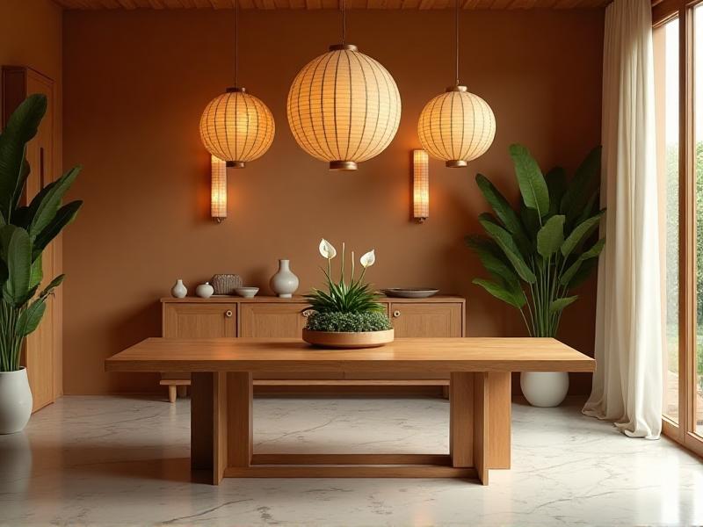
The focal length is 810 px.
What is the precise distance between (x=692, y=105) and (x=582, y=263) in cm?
162

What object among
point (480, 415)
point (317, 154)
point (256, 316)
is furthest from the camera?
point (256, 316)

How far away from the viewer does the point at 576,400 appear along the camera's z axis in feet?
21.2

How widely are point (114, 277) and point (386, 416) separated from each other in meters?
2.55

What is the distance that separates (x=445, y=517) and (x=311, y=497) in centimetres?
70

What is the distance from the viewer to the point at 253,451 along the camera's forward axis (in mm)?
4770

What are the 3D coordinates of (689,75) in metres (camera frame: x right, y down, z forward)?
(2.05, -1.15, 4.91)

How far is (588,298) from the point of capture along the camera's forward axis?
6645mm

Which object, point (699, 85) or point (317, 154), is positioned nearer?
point (317, 154)

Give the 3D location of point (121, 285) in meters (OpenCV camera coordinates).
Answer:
(-1.90, 0.18, 6.67)

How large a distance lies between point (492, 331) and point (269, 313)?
1.86m

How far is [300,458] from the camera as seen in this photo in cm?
450

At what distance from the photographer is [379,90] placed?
3.36m

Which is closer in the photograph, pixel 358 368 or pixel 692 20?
pixel 358 368

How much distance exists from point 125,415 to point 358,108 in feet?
11.6

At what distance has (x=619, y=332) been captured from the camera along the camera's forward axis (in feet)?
18.4

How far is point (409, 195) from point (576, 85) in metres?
1.63

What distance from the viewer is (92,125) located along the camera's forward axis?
6.63m

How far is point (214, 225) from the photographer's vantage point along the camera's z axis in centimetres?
667

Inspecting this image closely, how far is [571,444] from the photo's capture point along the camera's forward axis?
16.6 ft

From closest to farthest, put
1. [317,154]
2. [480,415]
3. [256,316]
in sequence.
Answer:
1. [317,154]
2. [480,415]
3. [256,316]

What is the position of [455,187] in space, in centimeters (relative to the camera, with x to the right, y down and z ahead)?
(86, -63, 666)

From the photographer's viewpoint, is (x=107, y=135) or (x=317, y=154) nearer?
(x=317, y=154)
